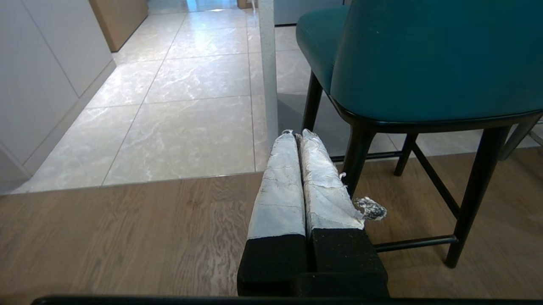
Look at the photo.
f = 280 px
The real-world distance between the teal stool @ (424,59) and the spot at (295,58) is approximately 164 centimeters.
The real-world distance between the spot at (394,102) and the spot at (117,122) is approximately 139 centimeters.
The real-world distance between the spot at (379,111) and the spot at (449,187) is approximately 82 centimeters.
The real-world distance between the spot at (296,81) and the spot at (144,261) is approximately 123 centimeters.
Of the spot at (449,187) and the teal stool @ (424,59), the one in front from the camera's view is the teal stool @ (424,59).
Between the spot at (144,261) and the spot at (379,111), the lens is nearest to the spot at (379,111).
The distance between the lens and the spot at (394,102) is 39 centimeters.
